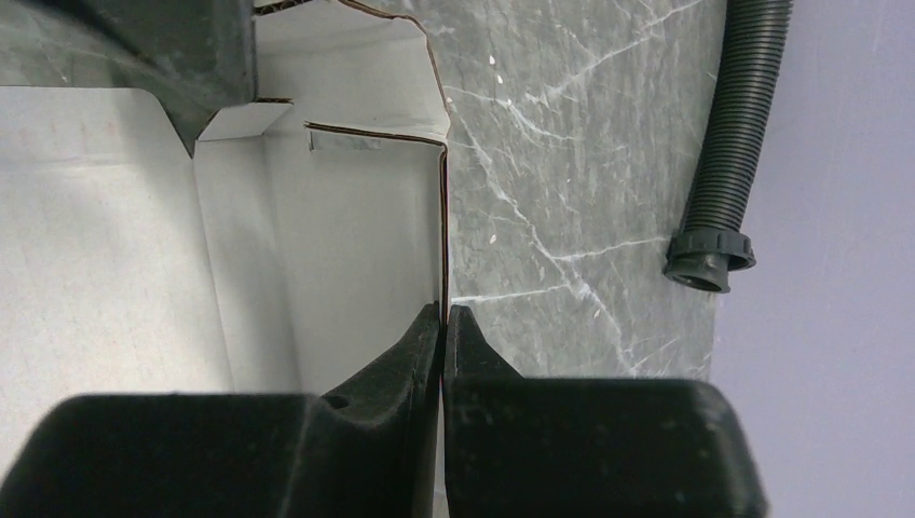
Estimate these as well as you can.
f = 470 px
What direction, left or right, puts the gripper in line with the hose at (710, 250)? right
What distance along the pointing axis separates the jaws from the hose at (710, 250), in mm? 175 mm
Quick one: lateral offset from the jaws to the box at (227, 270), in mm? 80 mm to the left
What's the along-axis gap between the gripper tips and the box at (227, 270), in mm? 22 mm
